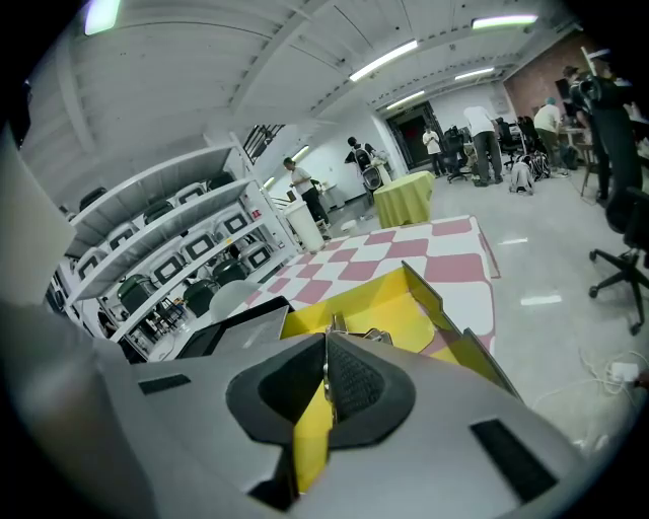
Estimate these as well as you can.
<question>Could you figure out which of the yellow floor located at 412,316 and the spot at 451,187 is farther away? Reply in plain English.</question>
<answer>Checking the yellow floor located at 412,316 against the spot at 451,187, the farther from the camera turns out to be the spot at 451,187.</answer>
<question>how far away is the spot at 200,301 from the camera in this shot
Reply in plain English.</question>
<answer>In camera coordinates, the spot at 200,301 has a depth of 111 cm.</answer>
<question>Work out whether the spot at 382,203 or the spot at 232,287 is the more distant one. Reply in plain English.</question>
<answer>Checking the spot at 382,203 against the spot at 232,287, the farther from the camera turns out to be the spot at 382,203.</answer>
